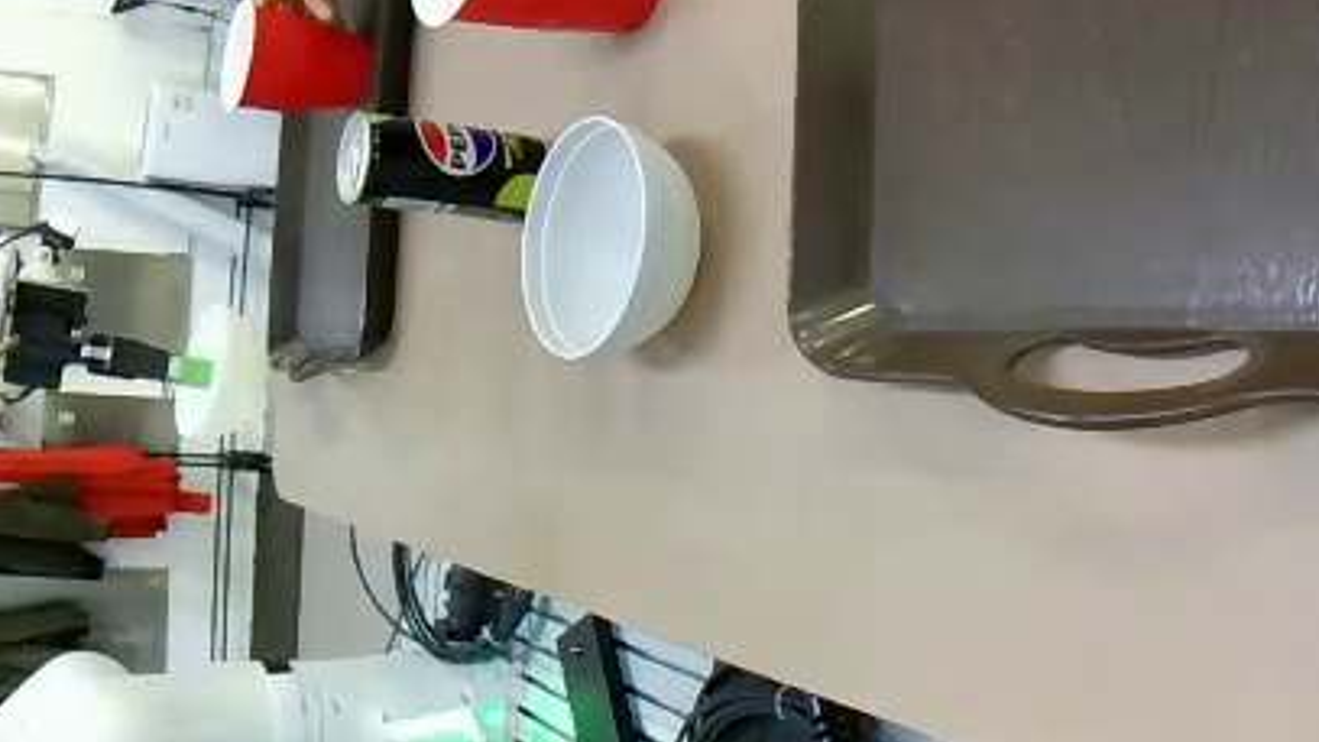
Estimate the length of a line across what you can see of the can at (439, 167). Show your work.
True size ≈ 5.0 cm
Edges: (434, 213), (445, 123)
Size in the image = √((445 - 434)² + (213 - 123)²) = 91 px
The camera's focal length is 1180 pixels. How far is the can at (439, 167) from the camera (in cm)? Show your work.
Distance from the camera = focal length · true size / size in the image = 1180 · 5.0 / 91 = 64.8 cm
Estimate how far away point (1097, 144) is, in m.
0.327
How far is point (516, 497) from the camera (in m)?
0.689
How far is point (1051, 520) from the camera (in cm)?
35.3
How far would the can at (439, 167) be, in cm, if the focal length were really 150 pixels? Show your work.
Distance from the camera = focal length · true size / size in the image = 150 · 5.0 / 91 = 8.2 cm
